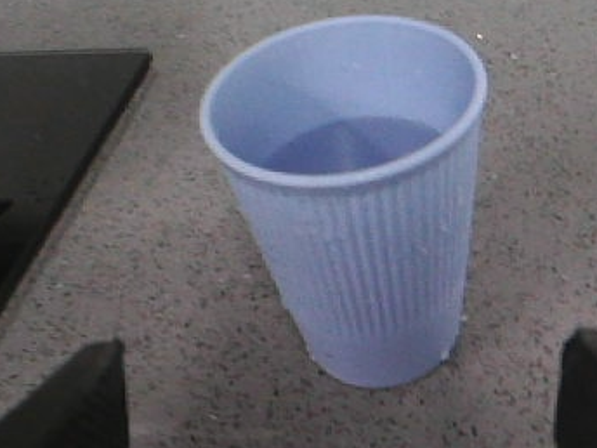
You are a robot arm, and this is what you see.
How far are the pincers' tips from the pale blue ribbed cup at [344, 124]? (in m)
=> 0.180
